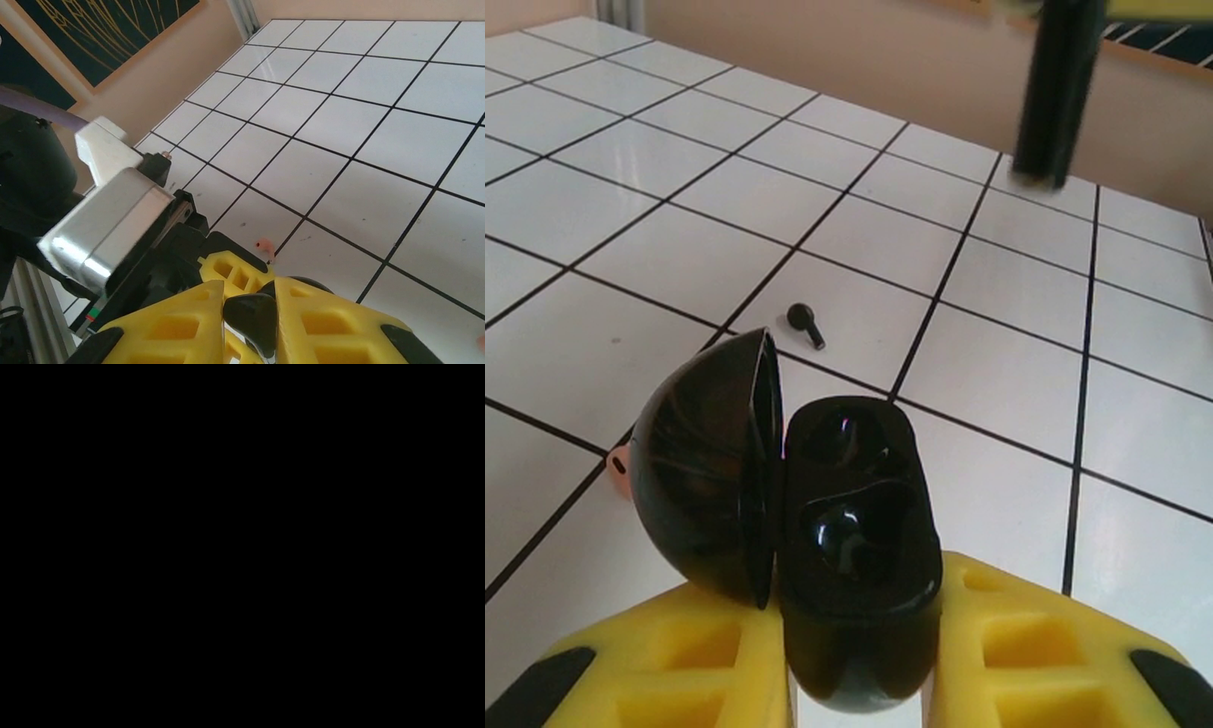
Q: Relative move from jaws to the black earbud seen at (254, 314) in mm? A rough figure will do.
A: right by 1, down by 0, back by 7
